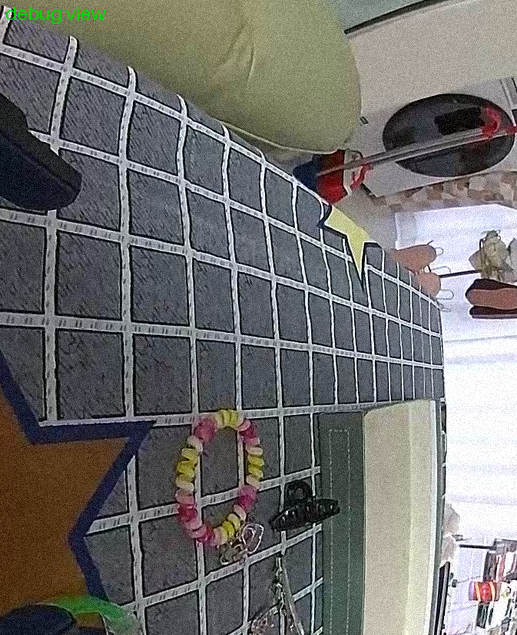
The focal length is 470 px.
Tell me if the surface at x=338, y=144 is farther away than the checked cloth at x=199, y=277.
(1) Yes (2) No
(1) Yes
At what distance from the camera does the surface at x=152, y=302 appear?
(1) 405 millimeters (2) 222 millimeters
(2) 222 millimeters
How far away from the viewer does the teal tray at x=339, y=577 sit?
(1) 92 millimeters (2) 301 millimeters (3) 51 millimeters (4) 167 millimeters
(2) 301 millimeters
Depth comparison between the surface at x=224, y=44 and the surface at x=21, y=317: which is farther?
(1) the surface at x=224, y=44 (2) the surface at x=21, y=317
(1) the surface at x=224, y=44
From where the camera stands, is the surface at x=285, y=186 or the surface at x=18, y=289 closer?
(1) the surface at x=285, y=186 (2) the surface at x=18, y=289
(2) the surface at x=18, y=289
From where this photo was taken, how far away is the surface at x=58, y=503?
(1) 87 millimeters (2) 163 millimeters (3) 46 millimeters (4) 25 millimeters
(2) 163 millimeters
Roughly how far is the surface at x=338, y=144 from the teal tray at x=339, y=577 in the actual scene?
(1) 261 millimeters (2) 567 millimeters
(2) 567 millimeters
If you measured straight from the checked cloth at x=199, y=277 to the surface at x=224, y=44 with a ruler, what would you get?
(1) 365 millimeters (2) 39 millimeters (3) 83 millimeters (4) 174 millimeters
(1) 365 millimeters
